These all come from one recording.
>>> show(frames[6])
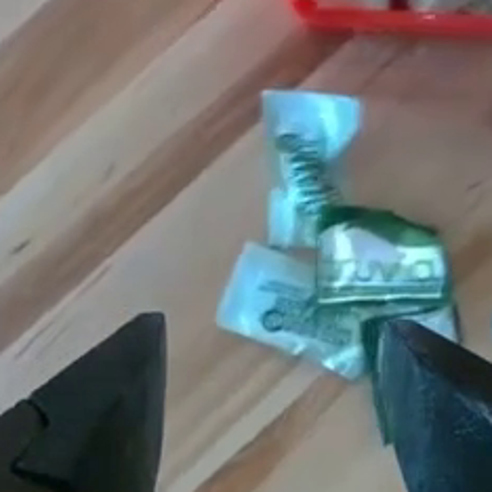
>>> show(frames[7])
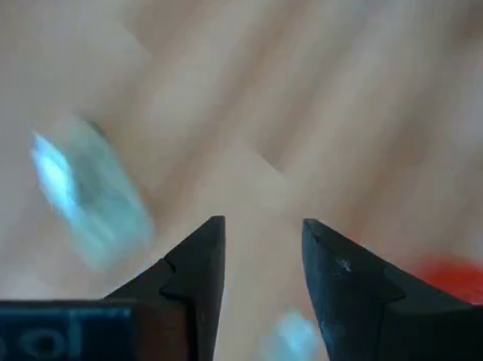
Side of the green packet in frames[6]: right.
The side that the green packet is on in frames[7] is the left.
